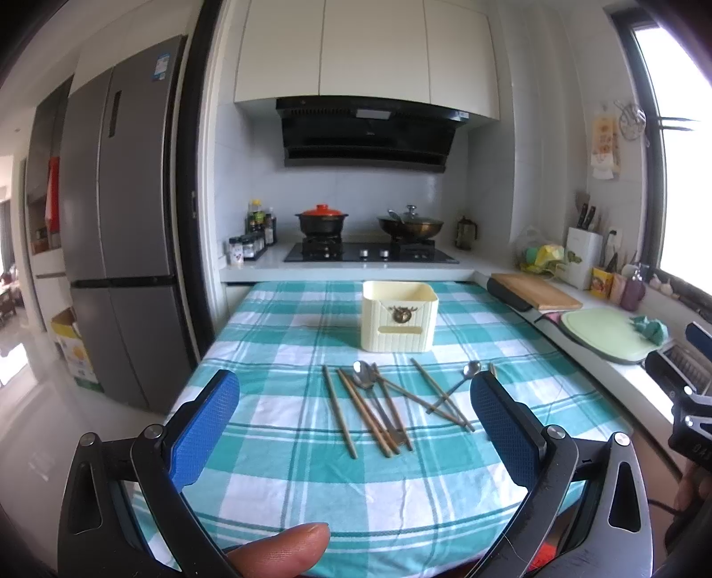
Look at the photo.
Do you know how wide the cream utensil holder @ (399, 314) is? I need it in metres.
~0.157 m
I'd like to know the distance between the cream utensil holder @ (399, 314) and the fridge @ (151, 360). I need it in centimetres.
~117.8 cm
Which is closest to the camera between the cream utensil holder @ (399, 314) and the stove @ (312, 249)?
the cream utensil holder
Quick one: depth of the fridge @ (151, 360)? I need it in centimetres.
~101.9 cm
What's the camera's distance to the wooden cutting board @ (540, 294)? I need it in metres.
~0.737 m
